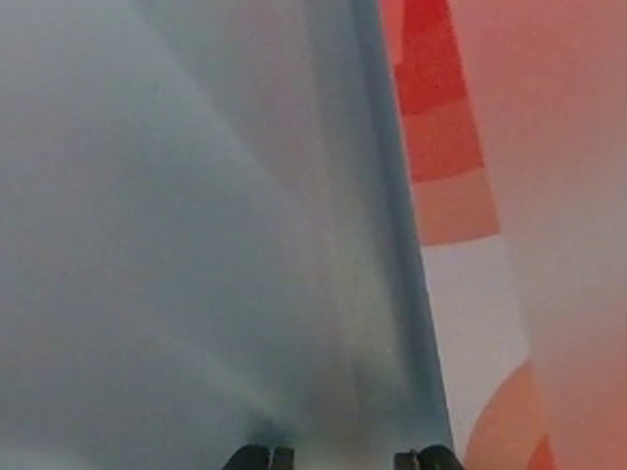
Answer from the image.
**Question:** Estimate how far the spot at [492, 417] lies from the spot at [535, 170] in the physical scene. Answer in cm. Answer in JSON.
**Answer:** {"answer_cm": 2.7}

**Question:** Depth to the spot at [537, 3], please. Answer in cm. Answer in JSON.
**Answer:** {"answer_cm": 8.6}

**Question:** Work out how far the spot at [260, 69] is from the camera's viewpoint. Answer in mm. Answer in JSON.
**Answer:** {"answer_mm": 83}

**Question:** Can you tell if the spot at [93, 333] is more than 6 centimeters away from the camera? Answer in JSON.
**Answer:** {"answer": true}

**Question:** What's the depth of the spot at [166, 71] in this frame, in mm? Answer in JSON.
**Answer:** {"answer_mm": 81}

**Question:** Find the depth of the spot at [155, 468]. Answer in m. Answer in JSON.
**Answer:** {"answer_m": 0.094}

